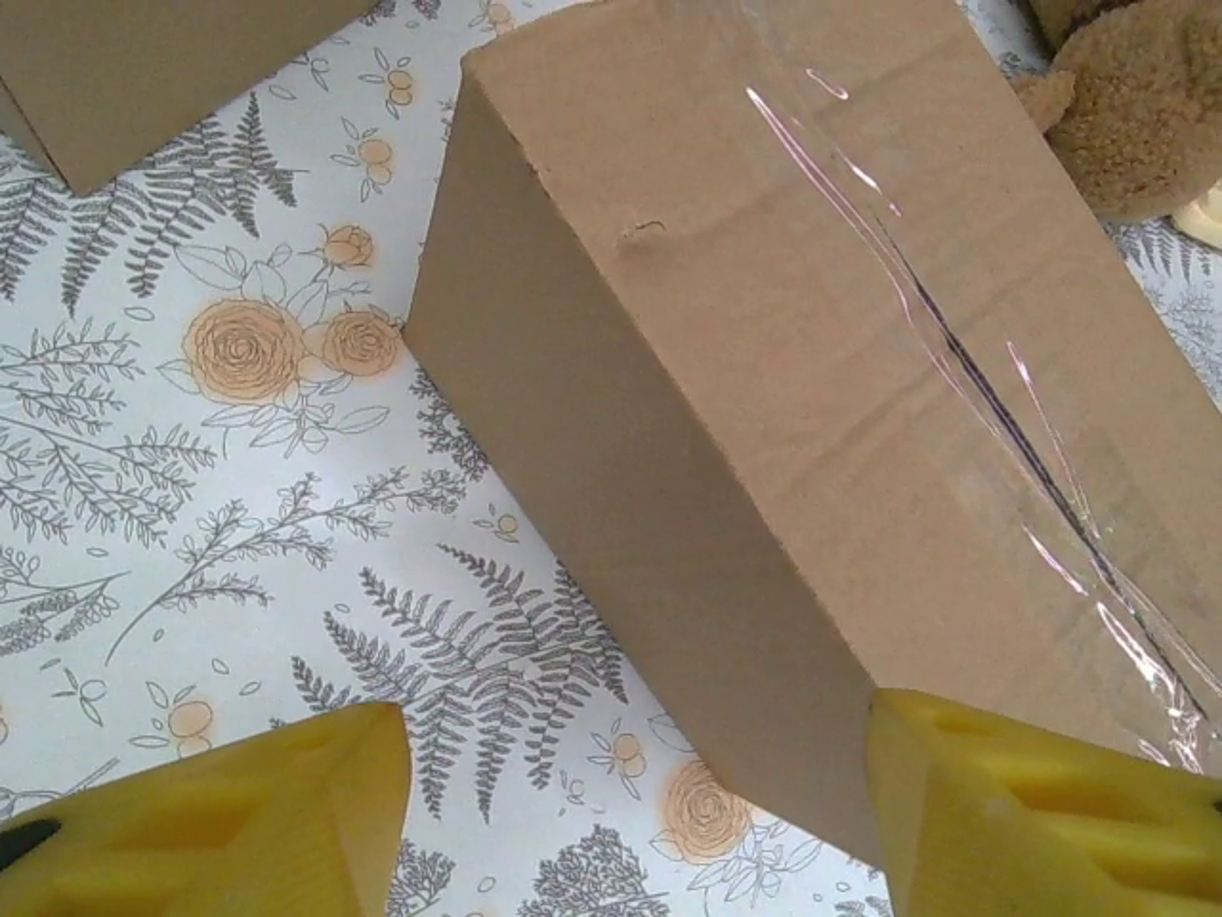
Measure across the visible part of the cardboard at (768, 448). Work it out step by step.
Actual size ≈ 19.7 cm
Opposite edges: (575, 574), (1100, 233)
Size in the image = sqrt((1100 - 575)^2 + (574 - 233)^2) = 626 px
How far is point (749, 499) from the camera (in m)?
0.147
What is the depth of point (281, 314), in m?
0.280
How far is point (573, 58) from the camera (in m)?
0.151
